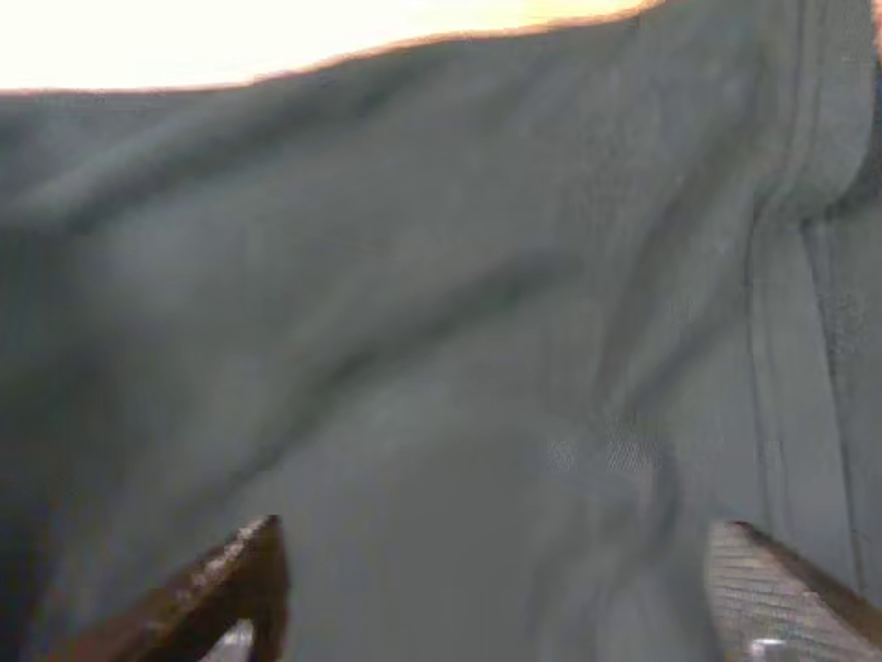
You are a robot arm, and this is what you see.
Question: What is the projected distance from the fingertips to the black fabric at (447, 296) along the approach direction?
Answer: The forward distance from the fingertips along the tool axis to the black fabric is 103mm.

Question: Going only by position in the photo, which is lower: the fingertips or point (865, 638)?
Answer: Point (865, 638) is lower in the photo.

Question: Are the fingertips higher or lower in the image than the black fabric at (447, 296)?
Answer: In the image, the fingertips appear lower than the black fabric at (447, 296).

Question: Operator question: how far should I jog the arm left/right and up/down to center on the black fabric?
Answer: Aiming the tool tip at the black fabric without moving forward requires 21mm left and 2mm up.

